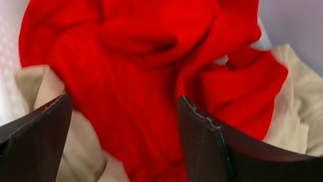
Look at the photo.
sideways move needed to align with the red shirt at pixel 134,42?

6 millimeters right

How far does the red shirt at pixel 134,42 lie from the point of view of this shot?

approx. 217 millimeters

